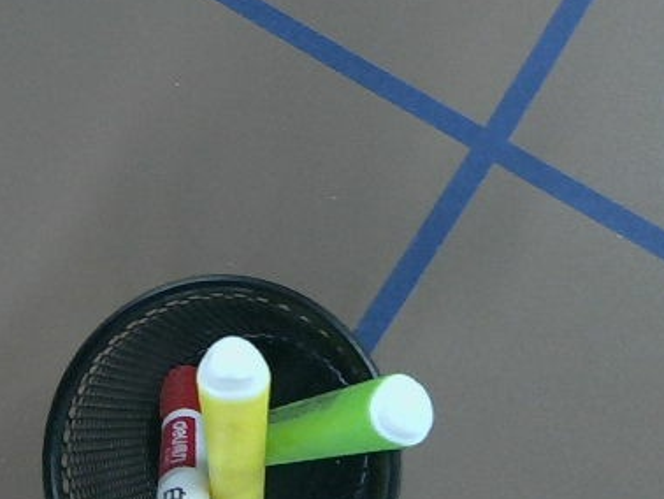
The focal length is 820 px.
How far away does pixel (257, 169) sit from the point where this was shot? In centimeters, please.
approx. 31.8 centimeters
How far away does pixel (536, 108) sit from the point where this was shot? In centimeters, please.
approx. 32.1 centimeters
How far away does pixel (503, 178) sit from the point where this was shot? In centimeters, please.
approx. 31.6 centimeters
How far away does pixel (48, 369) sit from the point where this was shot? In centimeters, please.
approx. 30.4 centimeters
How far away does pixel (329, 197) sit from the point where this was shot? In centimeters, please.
approx. 31.5 centimeters
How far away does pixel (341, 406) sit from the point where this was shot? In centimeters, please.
approx. 19.6 centimeters
